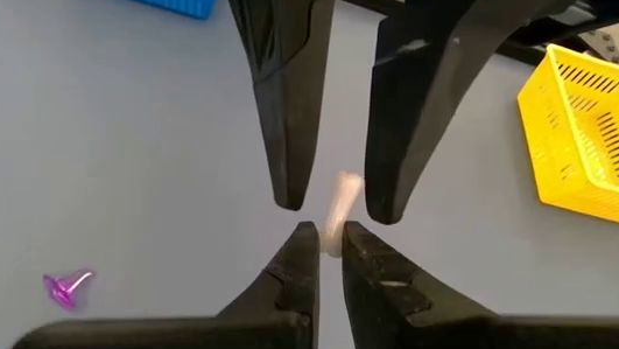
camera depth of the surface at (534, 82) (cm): 37.6
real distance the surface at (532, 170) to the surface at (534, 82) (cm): 8.9
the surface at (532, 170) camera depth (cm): 35.6
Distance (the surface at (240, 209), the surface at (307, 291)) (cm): 19.8
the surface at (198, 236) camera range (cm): 24.1
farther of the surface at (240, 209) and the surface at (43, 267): surface at (240, 209)
